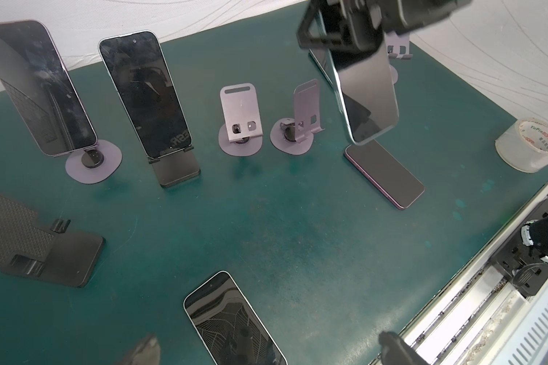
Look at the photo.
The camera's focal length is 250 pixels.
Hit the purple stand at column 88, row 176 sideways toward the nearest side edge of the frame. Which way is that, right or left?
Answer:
Left.
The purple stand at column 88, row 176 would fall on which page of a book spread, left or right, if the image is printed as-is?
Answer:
Left.
